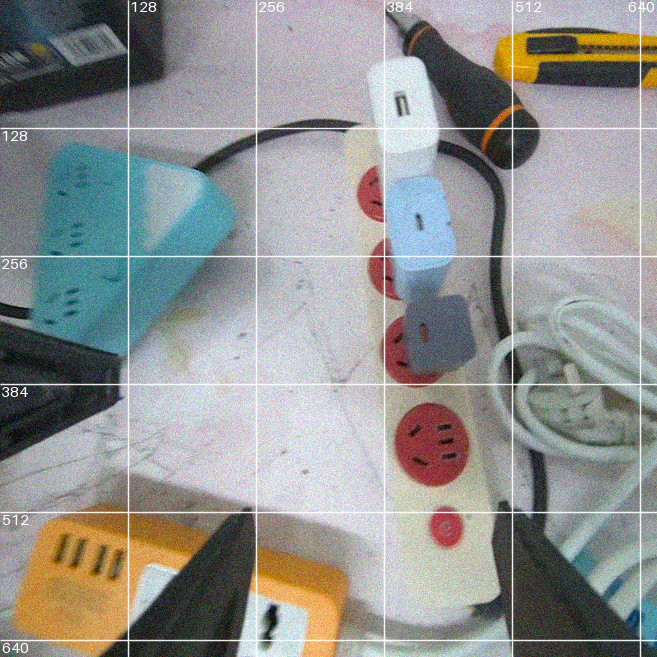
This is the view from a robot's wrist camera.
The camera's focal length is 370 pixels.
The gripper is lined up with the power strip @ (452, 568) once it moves 4 centimeters to the right and 8 centimeters down.
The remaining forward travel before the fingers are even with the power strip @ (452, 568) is 4 centimeters.
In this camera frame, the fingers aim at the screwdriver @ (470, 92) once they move up.
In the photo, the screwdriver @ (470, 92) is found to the right of the gripper.
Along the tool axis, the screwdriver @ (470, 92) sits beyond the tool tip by 21 centimeters.
